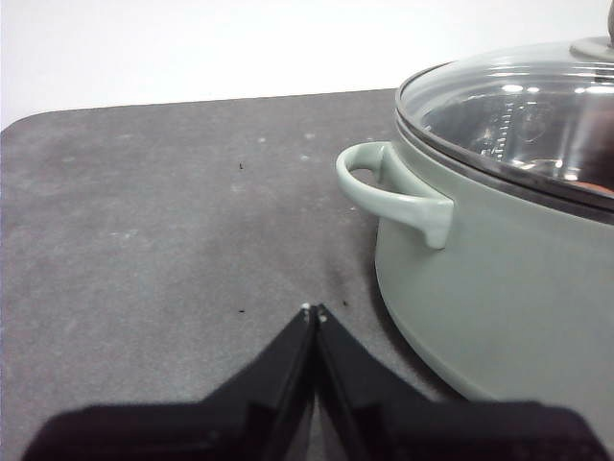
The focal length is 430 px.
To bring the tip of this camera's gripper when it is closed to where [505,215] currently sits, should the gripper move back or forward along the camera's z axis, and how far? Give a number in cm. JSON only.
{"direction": "forward", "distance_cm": 3.4}

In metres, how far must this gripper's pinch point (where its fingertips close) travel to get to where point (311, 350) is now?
0.023

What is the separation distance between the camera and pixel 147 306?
0.310 meters

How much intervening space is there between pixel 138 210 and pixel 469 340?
1.106 ft

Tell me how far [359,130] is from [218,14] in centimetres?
28.9

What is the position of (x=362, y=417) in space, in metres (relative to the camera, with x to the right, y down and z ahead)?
(0.007, 0.028, 0.067)

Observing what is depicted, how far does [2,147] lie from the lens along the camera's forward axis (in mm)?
574

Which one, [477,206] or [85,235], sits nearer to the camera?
[477,206]

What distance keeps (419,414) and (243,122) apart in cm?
61.7

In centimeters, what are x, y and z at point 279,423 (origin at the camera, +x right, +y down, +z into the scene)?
(-0.6, 3.4, 7.7)

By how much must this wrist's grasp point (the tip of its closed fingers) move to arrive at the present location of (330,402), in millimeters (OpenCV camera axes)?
(4, 11, -37)

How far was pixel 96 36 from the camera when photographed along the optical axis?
25.79 inches

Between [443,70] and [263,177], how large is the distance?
240 millimetres

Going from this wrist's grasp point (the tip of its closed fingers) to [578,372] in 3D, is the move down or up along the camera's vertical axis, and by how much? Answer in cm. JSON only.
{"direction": "down", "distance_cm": 2.8}

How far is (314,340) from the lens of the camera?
0.109 meters

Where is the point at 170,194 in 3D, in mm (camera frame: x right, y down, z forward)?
(-149, -38, 451)

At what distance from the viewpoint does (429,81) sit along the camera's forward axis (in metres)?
0.285

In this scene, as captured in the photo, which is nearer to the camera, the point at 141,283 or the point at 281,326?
the point at 281,326

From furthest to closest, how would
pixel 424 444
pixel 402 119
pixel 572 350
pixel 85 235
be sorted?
pixel 85 235 → pixel 402 119 → pixel 572 350 → pixel 424 444

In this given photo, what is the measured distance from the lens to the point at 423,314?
226 mm

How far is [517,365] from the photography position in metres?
0.187

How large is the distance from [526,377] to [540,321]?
0.100 ft

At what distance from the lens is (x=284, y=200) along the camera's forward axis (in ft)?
1.429

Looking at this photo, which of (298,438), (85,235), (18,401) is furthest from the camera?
(85,235)

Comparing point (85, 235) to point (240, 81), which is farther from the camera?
point (240, 81)

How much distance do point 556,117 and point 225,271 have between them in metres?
0.270

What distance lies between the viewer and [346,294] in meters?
0.316
